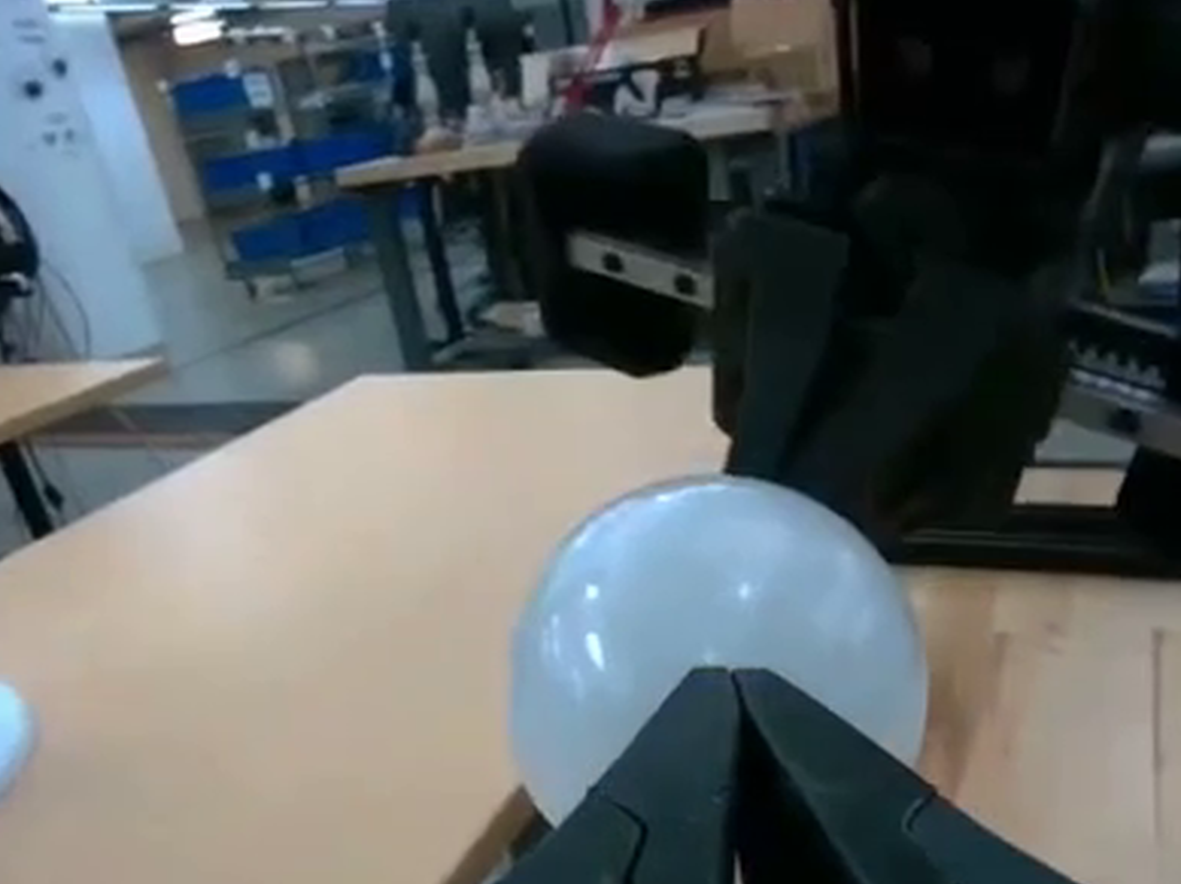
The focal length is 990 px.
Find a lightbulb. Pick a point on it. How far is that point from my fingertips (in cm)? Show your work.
Where the fingertips would meet: pixel (734, 709), depth ≈ 11.0 cm
Lightbulb: pixel (711, 575), depth ≈ 13.1 cm
Ahead = object depth - fingertip depth = 13.1 - 11.0 = 2.1 cm
Right of the fingertips ≈ -0.1 cm
Down from the fingertips ≈ -1.4 cm
Total distance = sqrt(ahead^2 + right^2 + down^2) = sqrt(2.1^2 + (-0.1)^2 + (-1.4)^2) = 2.5 cm
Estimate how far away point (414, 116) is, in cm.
265.5
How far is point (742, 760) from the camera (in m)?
0.086
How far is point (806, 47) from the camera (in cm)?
227.0
